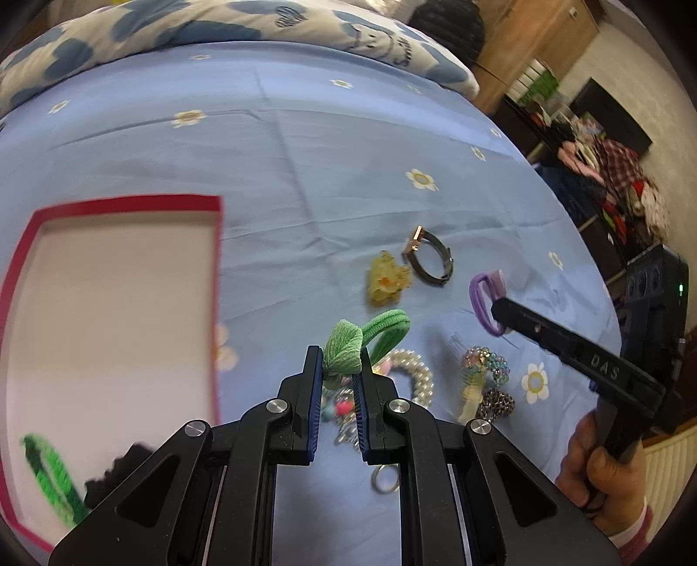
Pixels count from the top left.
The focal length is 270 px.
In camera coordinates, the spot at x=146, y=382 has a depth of 5.3 inches.
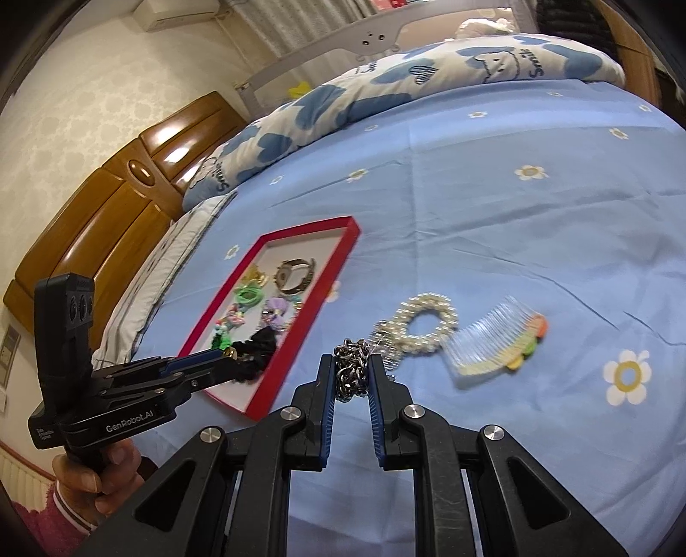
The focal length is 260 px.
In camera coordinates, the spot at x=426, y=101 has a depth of 24.5 inches.
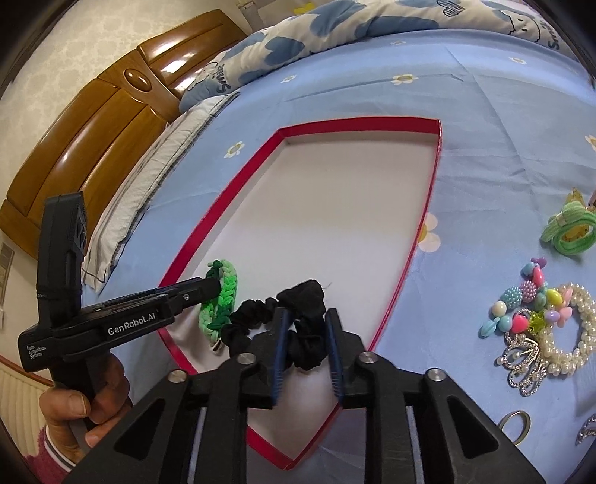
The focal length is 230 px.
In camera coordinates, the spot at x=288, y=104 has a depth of 14.6 inches.
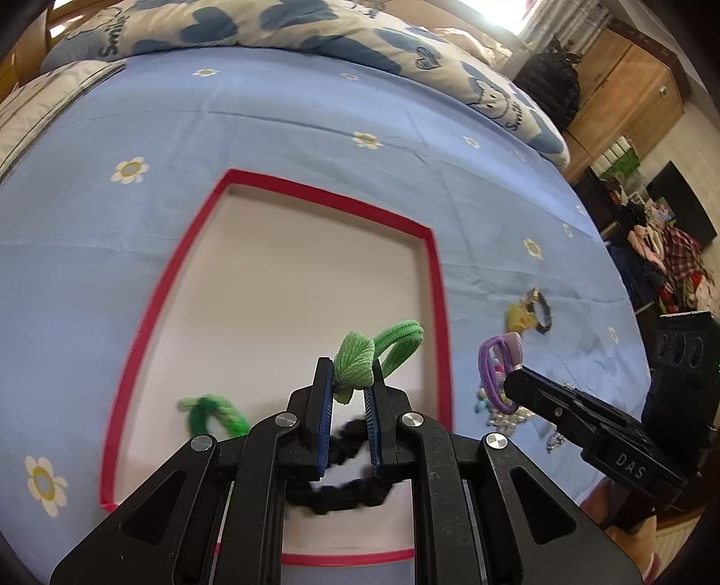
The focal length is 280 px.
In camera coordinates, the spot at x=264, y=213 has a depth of 9.6 inches.
